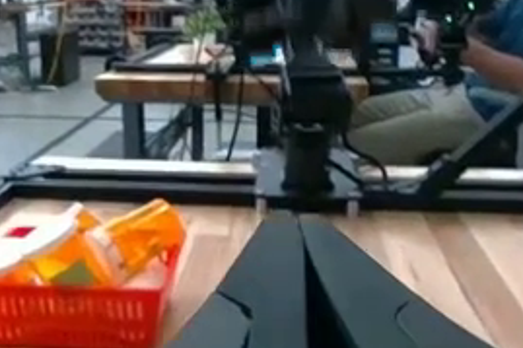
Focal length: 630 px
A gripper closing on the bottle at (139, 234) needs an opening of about 4.1 cm.
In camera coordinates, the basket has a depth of 45.2 cm.
